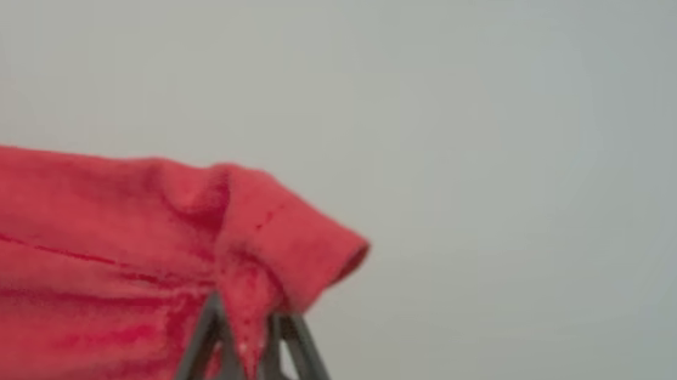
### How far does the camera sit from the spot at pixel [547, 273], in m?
0.344 m.

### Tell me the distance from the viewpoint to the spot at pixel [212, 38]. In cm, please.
30.4 cm.

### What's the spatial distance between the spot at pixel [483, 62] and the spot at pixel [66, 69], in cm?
21.1 cm.

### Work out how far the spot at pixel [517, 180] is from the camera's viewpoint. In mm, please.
330 mm.

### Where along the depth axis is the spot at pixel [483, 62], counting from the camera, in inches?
12.4 in.

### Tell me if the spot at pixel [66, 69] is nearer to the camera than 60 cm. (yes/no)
Yes.

